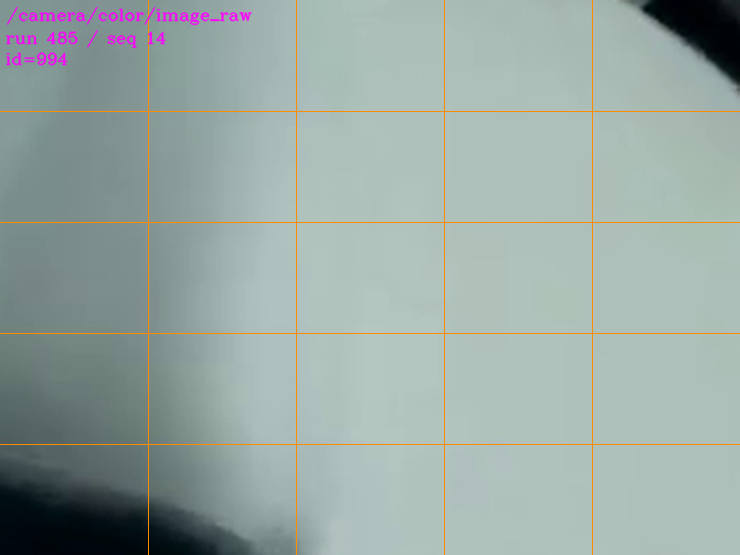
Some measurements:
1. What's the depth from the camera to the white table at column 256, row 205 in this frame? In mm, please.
around 192mm
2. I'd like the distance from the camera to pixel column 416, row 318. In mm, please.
around 199mm
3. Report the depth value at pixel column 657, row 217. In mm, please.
around 280mm
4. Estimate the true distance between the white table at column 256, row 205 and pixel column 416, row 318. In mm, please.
around 74mm
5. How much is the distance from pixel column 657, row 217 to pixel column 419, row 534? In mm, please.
around 230mm
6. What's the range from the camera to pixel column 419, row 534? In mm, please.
around 171mm
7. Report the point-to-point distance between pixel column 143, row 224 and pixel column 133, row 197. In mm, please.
around 12mm
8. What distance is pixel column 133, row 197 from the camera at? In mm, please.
around 177mm
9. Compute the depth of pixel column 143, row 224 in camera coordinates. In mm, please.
around 175mm
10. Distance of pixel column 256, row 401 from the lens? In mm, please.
around 168mm
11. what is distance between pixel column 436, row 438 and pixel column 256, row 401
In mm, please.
around 68mm
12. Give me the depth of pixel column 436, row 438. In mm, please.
around 185mm
